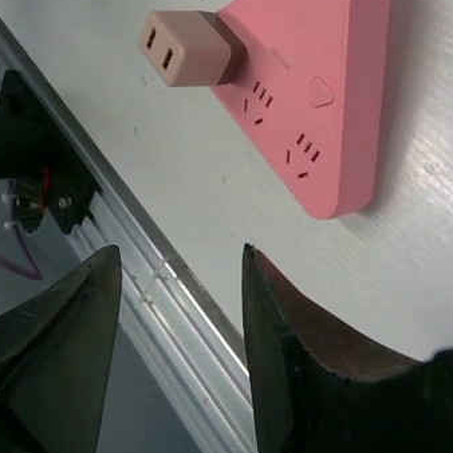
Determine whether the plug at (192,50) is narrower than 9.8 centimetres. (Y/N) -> Y.
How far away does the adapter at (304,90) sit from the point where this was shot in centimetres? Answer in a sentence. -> It's about 26.5 centimetres away.
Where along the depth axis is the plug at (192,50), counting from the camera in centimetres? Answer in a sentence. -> That's 27.1 centimetres.
